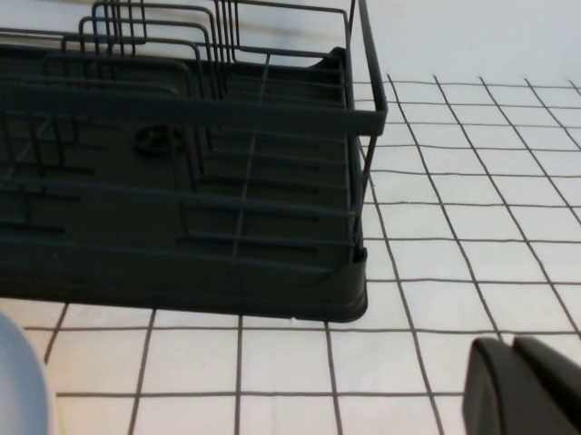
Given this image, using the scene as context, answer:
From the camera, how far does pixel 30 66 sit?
0.496m

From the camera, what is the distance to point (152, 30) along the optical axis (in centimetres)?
53.5

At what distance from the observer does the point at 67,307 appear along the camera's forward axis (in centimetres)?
30.9

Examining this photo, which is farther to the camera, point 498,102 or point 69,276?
point 498,102

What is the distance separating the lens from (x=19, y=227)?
33.0cm

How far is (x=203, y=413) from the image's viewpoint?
0.261m

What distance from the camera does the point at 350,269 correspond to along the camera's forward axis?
29.0cm

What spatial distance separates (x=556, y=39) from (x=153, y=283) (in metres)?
0.429

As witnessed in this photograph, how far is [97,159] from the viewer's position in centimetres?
39.9

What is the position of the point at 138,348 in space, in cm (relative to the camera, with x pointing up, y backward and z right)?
(-6.5, -28.6, -7.5)

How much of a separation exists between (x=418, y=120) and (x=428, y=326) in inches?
8.95

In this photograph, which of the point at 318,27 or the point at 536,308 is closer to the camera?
the point at 536,308

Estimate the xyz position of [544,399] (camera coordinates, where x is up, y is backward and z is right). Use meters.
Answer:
(-0.028, -0.088, 0.041)

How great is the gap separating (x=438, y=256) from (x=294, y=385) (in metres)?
0.135

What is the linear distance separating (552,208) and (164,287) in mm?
277

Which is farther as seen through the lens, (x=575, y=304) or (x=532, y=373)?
(x=575, y=304)

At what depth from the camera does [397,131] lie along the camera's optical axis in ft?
1.520

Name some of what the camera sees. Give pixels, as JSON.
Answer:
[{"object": "rack", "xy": [182, 182]}]
